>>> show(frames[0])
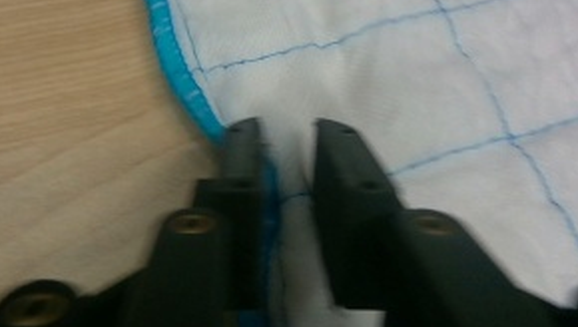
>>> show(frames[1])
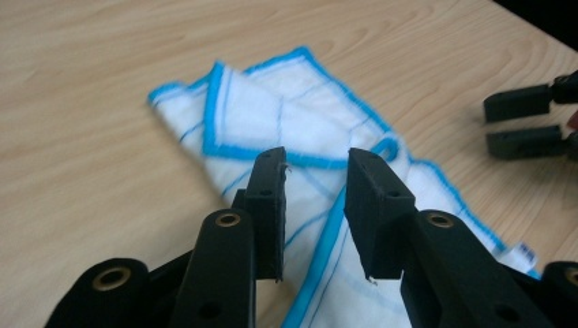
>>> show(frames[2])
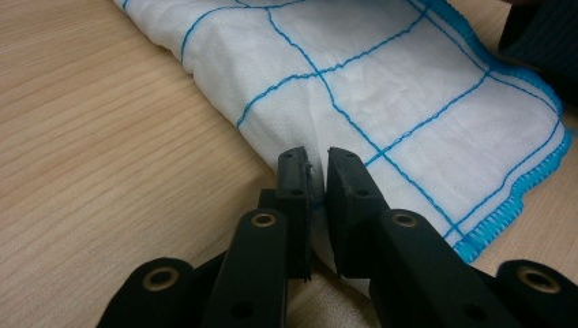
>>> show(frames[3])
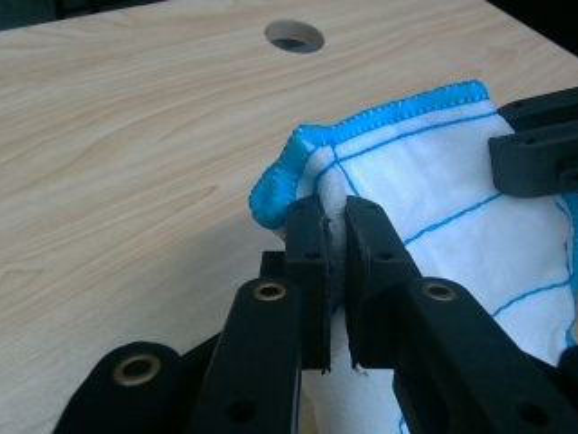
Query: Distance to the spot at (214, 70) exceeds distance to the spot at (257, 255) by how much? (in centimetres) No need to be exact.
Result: roughly 8 centimeters
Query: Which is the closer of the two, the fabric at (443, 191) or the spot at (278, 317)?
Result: the spot at (278, 317)
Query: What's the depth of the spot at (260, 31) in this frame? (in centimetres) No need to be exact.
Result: roughly 32 centimeters
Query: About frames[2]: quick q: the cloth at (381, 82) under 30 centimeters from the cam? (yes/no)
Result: yes
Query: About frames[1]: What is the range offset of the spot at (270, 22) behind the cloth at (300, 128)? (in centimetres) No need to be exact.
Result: roughly 9 centimeters
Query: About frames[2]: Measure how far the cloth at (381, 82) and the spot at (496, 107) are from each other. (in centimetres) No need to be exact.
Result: roughly 6 centimeters
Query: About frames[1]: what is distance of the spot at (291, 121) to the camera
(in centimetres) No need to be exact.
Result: roughly 18 centimeters
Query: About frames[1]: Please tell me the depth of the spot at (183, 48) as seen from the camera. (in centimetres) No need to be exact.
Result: roughly 24 centimeters
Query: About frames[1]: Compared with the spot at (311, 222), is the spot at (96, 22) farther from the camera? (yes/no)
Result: yes
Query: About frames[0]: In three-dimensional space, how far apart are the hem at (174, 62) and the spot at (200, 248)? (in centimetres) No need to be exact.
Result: roughly 6 centimeters
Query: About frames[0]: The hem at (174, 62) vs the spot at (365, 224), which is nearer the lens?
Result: the spot at (365, 224)
